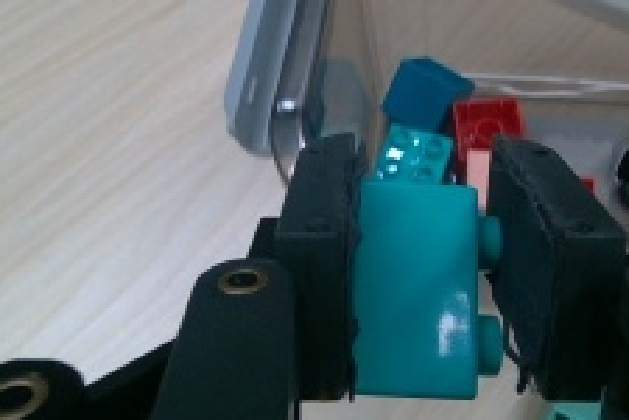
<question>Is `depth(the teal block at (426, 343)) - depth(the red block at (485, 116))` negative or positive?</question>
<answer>negative</answer>
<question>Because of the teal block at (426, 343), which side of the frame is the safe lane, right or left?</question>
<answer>left</answer>
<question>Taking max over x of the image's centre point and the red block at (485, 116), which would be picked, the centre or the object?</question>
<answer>the object</answer>
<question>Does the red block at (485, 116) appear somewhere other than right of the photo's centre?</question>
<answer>no</answer>
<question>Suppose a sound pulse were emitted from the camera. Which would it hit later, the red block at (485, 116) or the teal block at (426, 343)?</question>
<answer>the red block</answer>
